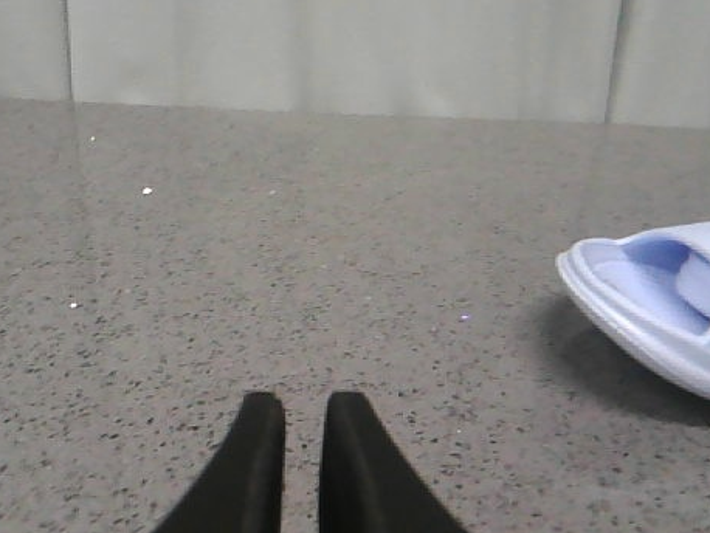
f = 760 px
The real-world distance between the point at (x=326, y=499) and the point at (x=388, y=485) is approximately 2.1 centimetres.
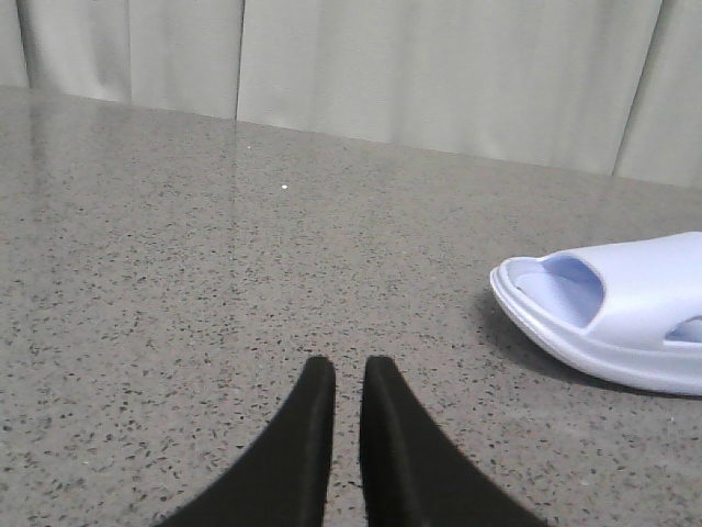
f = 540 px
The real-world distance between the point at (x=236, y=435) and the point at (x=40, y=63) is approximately 57.4 centimetres.
